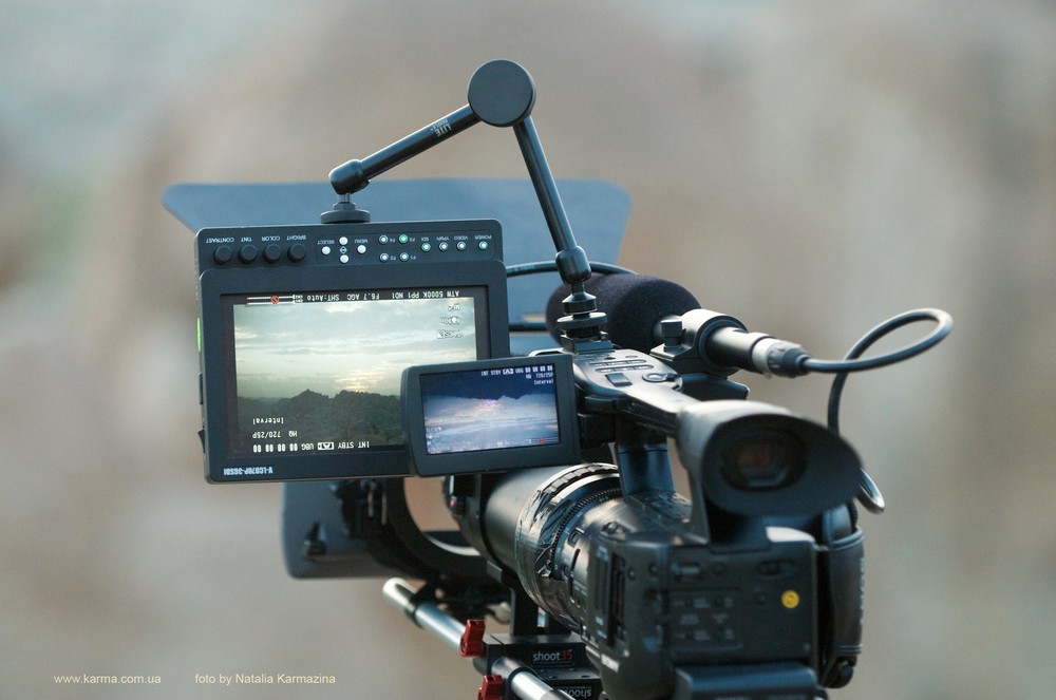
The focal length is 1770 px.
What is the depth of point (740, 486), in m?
0.826
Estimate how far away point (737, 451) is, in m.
0.826
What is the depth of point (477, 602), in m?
1.357
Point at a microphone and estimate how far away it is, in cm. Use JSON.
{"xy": [679, 326], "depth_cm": 100.1}
